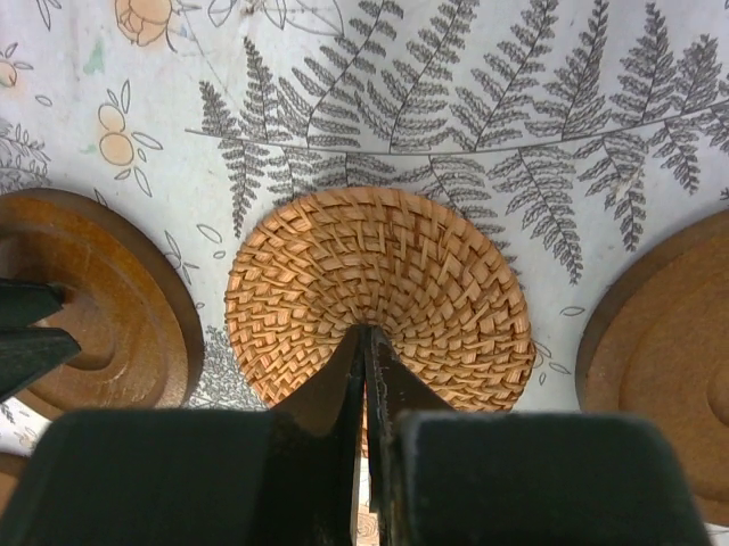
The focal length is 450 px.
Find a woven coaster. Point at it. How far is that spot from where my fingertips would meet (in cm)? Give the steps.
Where the fingertips would meet: pixel (366, 333), depth ≈ 14.9 cm
Woven coaster: pixel (340, 258), depth ≈ 14.2 cm
Forward = object depth - fingertip depth = 14.2 - 14.9 = -0.7 cm
Right of the fingertips ≈ -0.8 cm
Down from the fingertips ≈ -2.5 cm
Distance = √(forward² + right² + down²) = √((-0.7)² + (-0.8)² + (-2.5)²) = 2.7 cm
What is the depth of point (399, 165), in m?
0.13
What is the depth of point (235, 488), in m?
0.03
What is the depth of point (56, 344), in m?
0.16
